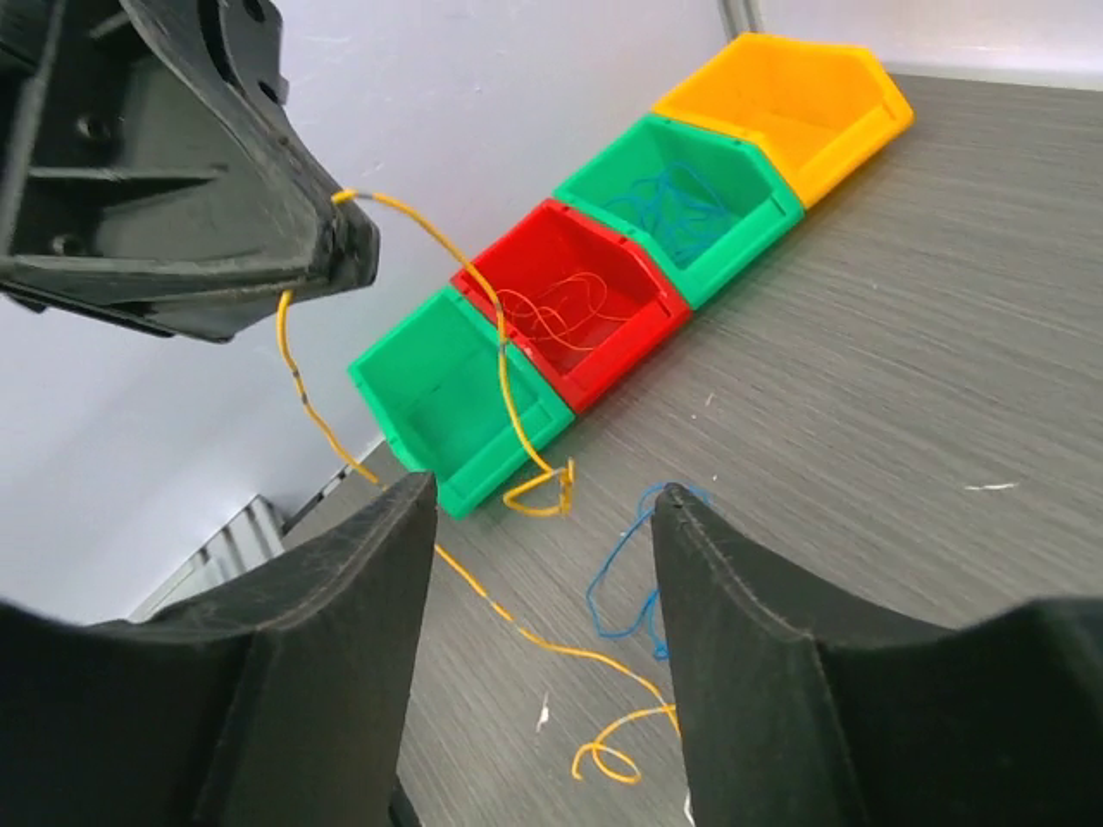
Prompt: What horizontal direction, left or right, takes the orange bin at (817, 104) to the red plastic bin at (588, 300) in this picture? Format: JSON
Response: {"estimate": "left"}

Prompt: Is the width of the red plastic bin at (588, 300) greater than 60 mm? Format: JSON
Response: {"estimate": true}

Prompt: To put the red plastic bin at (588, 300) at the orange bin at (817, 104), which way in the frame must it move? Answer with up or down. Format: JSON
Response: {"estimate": "up"}

